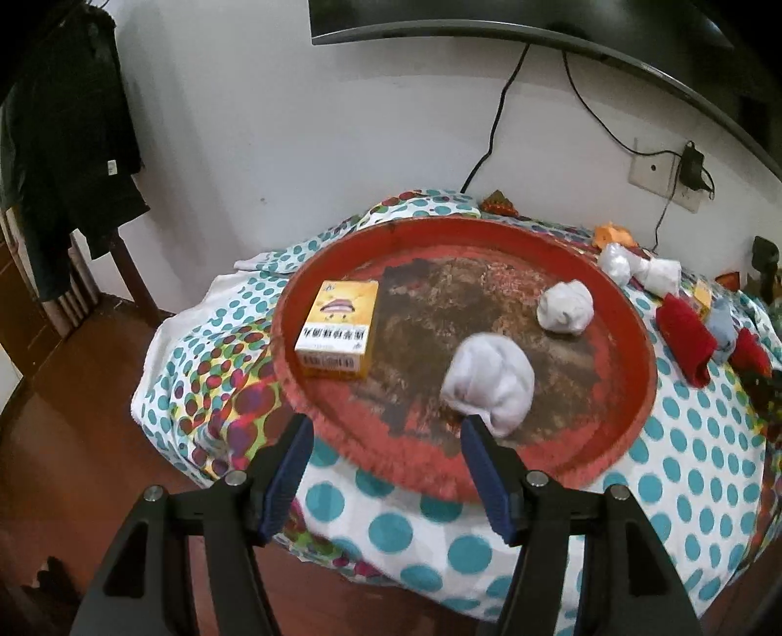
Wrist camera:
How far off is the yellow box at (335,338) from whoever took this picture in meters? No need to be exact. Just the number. 0.21
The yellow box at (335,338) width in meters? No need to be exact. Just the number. 0.05
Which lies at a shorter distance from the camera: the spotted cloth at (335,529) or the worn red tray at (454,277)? spotted cloth
